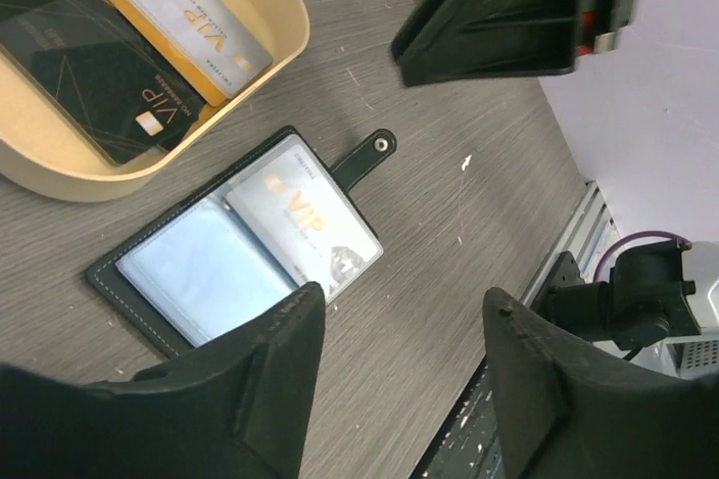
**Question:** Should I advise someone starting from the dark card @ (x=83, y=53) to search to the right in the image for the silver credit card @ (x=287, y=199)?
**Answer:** Yes.

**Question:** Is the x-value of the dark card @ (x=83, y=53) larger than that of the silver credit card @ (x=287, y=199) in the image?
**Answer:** No.

